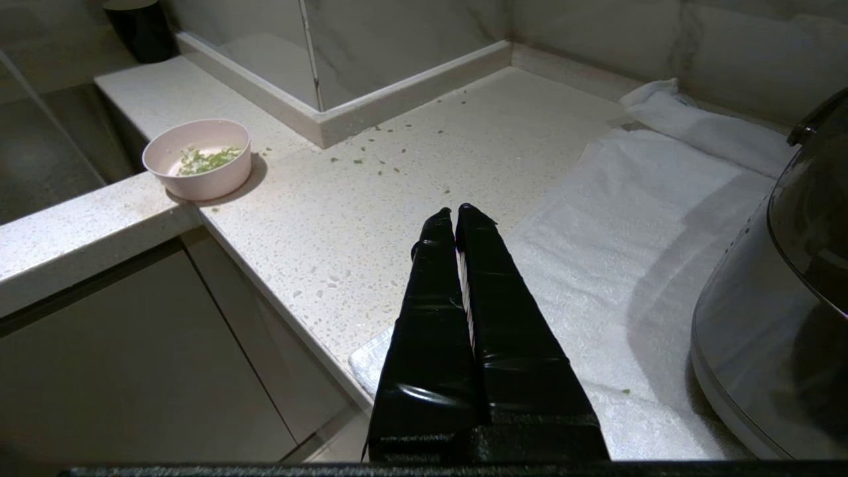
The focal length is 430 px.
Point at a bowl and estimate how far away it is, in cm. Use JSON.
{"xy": [207, 134], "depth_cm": 54.9}
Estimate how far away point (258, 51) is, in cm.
61.6
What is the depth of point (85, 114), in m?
0.79
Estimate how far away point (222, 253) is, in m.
0.58
